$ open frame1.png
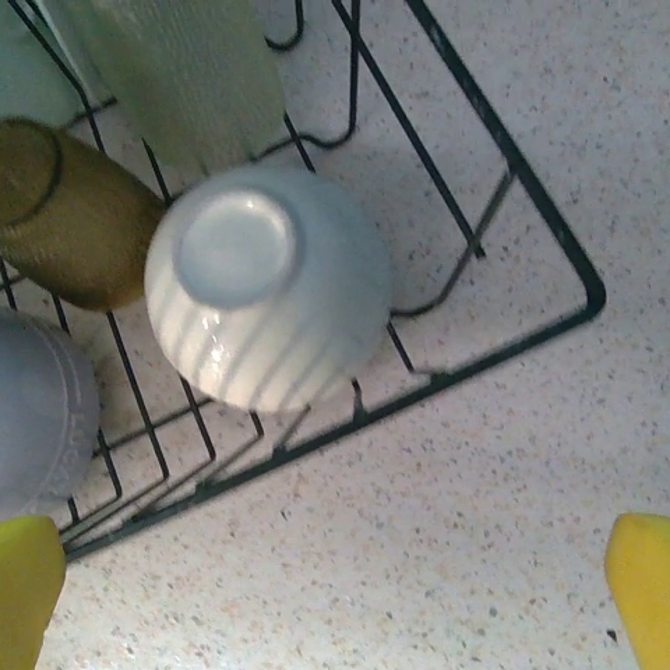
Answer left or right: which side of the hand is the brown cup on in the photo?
Left.
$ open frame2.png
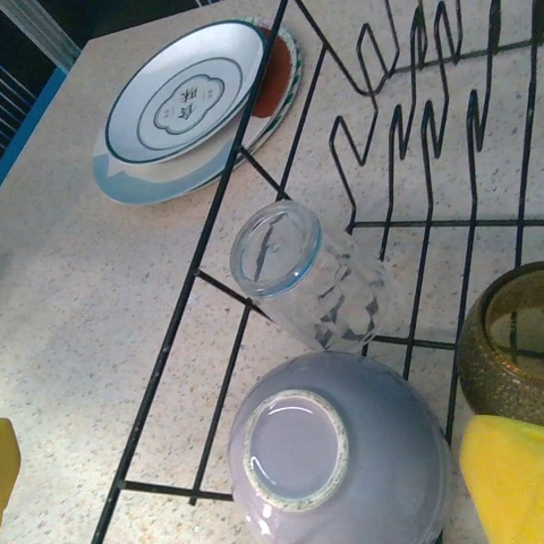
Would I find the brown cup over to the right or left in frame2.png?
Right.
